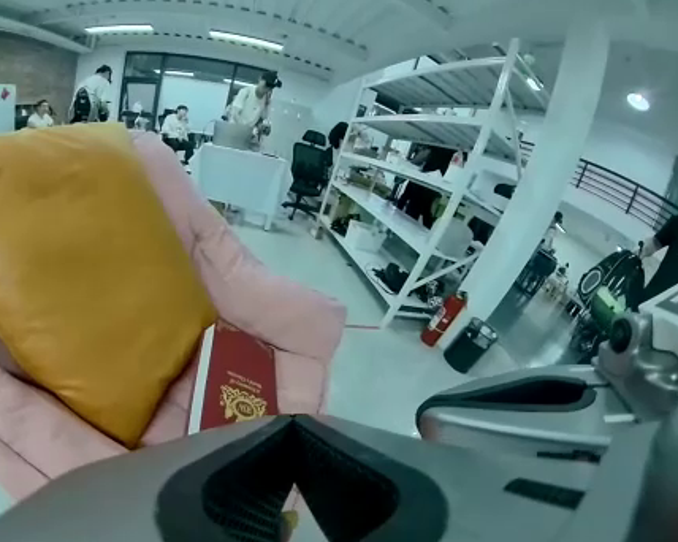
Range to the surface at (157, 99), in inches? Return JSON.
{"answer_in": 144.1}

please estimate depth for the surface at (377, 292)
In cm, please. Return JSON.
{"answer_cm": 219.3}

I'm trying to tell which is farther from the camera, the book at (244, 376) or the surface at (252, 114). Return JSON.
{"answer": "surface at (252, 114)"}

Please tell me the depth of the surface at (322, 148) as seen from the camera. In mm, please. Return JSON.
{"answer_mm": 3541}

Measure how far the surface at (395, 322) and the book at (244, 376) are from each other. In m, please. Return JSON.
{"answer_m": 1.617}

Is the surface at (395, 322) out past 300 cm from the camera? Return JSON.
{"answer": false}

